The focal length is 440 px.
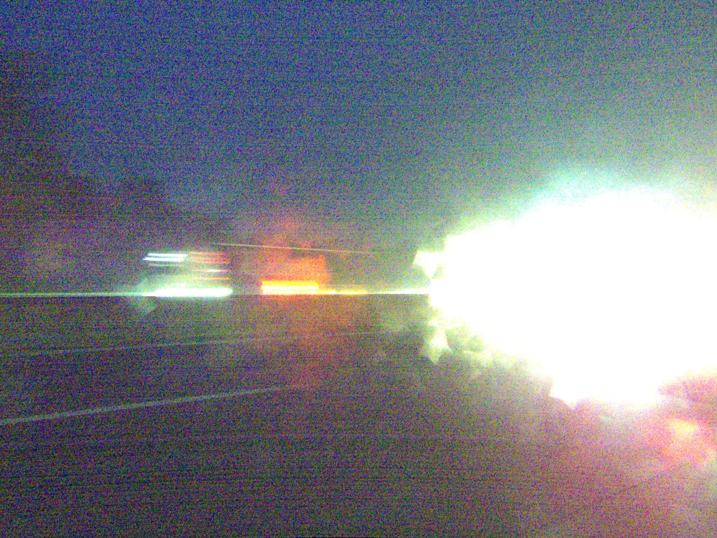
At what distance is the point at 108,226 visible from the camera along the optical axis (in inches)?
1910

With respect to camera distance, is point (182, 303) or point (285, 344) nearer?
point (285, 344)

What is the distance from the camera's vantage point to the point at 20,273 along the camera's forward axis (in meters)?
40.0

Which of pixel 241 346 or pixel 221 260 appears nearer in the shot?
pixel 241 346

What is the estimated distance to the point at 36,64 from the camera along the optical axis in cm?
144

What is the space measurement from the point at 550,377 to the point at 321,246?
94.8ft

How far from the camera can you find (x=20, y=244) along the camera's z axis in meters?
40.0

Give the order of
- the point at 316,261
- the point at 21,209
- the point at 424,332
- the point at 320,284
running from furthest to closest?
the point at 21,209 > the point at 316,261 > the point at 320,284 > the point at 424,332

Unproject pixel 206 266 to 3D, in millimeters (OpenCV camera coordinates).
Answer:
(-10279, -131, 29458)

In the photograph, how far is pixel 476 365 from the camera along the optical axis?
7.18m

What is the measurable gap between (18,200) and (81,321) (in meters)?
41.2

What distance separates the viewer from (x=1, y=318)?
309 inches

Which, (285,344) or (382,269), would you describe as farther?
(382,269)

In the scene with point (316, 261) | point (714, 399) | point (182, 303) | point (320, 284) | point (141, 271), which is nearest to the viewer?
point (714, 399)

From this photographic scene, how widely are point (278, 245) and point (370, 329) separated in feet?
72.4

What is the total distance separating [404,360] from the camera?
24.3 feet

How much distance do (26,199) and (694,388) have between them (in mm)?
49540

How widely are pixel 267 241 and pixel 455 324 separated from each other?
70.7 ft

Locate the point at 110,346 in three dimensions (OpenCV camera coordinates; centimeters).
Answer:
(-458, 138, 797)

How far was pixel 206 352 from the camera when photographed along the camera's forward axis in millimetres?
7640

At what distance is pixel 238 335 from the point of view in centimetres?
979

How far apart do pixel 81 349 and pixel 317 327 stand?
16.8 feet

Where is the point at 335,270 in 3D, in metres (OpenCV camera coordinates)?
(-1.82, 0.13, 35.13)
